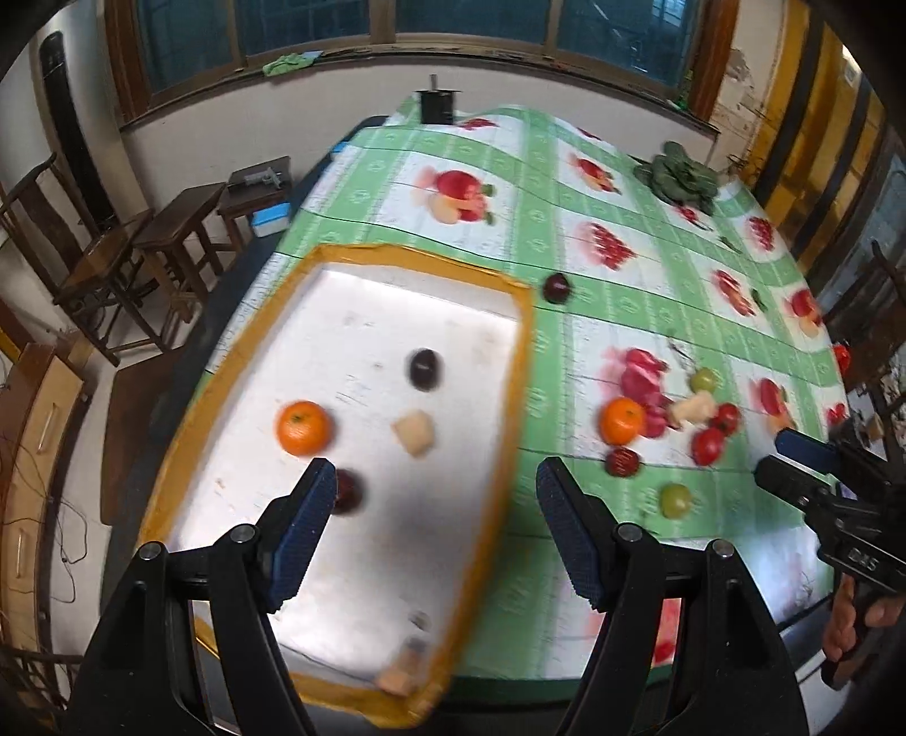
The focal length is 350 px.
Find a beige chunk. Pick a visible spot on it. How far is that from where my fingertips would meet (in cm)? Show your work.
Where the fingertips would meet: at (435, 462), depth: about 13.1 cm
Beige chunk: at (415, 433), depth: about 20.9 cm
Forward = object depth - fingertip depth = 20.9 - 13.1 = 7.8 cm
Right of the fingertips: about -1.2 cm
Down from the fingertips: about 0.3 cm
Total distance = sqrt(forward^2 + right^2 + down^2) = sqrt(7.8^2 + (-1.2)^2 + 0.3^2) = 7.9 cm
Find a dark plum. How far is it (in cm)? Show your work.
Position in the image: (425, 368)
Opposite edges: (424, 348), (424, 391)
Apparent span = 391 - 348 = 43 px
Real span: about 2.9 cm
Distance from the camera = focal length * real span / apparent span = 350 * 2.9 / 43 = 23.6 cm
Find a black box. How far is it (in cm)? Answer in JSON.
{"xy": [436, 105], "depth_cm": 42.4}
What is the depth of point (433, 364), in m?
0.235
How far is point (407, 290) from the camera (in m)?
0.292
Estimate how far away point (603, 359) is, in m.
0.273
